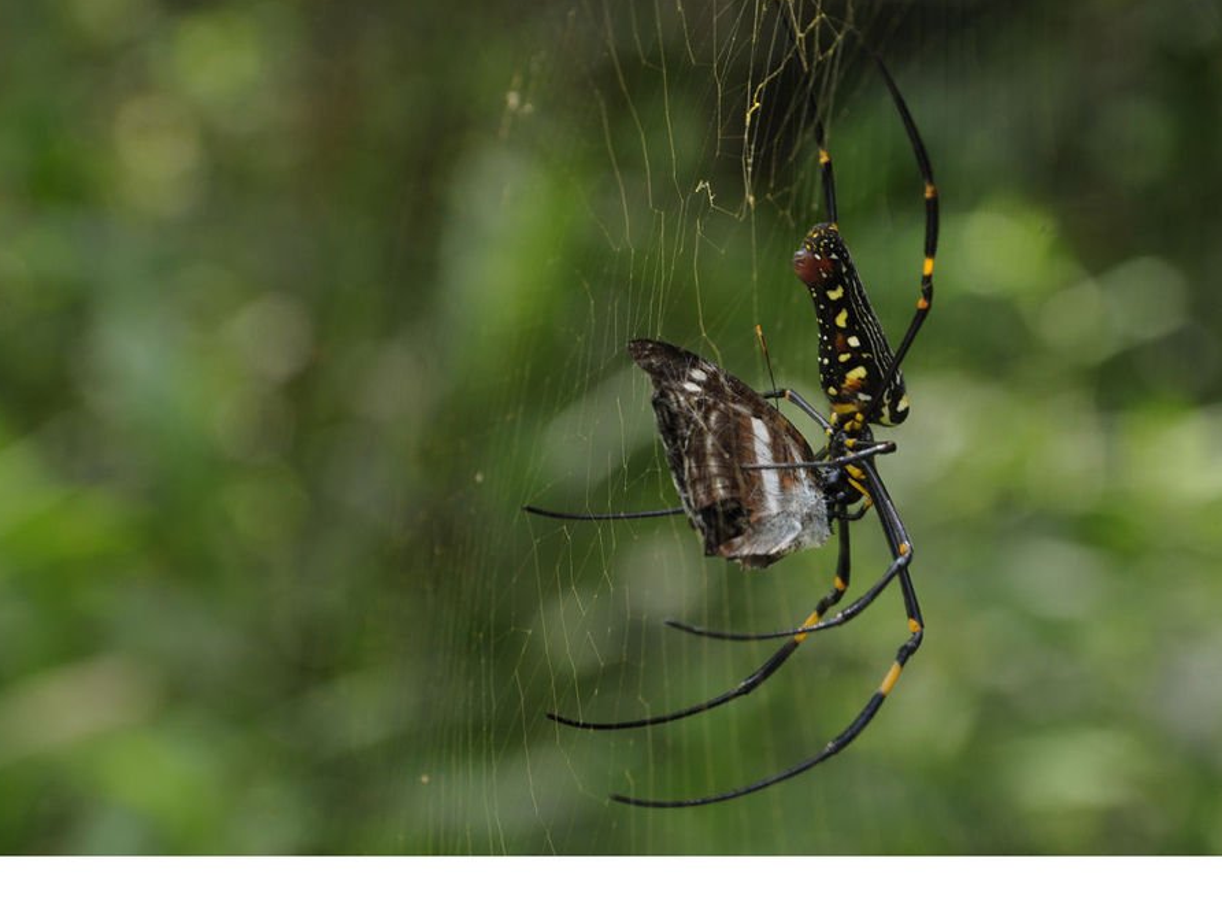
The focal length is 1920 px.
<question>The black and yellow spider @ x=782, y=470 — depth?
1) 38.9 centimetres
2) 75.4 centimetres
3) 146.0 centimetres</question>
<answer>1</answer>
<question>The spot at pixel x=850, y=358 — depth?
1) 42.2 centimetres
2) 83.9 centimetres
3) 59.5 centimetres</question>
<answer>1</answer>
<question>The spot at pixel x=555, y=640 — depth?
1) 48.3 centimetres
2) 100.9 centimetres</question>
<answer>1</answer>
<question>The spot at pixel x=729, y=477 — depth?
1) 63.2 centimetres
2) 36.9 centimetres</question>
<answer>2</answer>
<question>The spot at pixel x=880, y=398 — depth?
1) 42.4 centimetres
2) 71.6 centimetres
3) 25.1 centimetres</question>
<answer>1</answer>
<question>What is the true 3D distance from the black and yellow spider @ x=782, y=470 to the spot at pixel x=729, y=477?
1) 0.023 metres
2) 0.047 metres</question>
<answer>1</answer>
